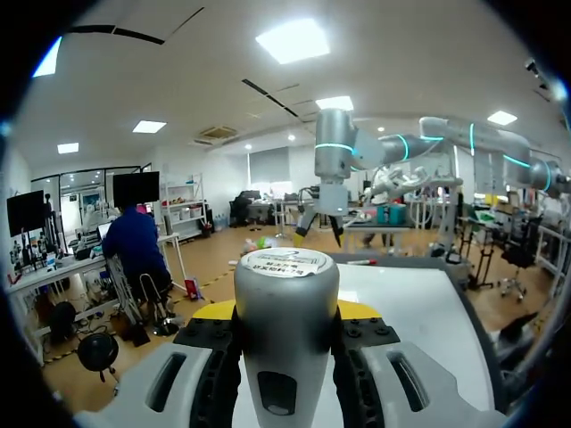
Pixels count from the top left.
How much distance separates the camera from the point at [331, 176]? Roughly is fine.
0.44 meters
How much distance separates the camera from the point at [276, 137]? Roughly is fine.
4.56 meters
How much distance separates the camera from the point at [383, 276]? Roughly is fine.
0.64 meters
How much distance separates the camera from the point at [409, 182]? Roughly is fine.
1.41 meters
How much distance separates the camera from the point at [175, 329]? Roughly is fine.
1.25 meters
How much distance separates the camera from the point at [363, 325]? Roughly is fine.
0.07 meters
